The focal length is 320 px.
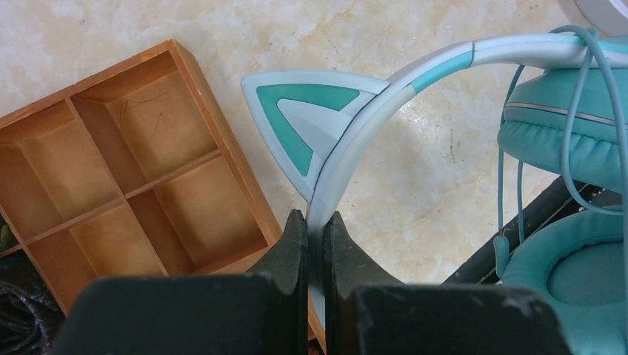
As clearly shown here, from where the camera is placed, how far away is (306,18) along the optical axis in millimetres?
280

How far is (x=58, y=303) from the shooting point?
0.804 ft

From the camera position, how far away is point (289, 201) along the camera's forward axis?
0.974 ft

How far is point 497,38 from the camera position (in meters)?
0.11

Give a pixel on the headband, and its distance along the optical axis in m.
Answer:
[438, 68], 0.109 m

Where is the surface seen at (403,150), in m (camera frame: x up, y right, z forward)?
(0.025, 0.078, 0.298)

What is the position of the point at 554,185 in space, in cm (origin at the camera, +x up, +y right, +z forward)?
(-0.8, 23.2, 31.3)

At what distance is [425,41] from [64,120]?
323mm

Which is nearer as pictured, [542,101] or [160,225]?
[542,101]

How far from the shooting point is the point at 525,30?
29.2 cm

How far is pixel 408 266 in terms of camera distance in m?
0.31

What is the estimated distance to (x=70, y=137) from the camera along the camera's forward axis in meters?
0.28

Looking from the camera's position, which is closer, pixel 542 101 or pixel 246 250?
pixel 542 101

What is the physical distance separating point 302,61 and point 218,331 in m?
0.28

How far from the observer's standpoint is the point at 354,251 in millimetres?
93

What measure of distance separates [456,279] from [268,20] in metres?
0.30

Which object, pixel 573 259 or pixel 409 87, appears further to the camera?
pixel 573 259

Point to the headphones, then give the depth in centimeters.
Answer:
(555, 136), 11.5 centimeters

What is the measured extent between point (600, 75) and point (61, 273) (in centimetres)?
35.6
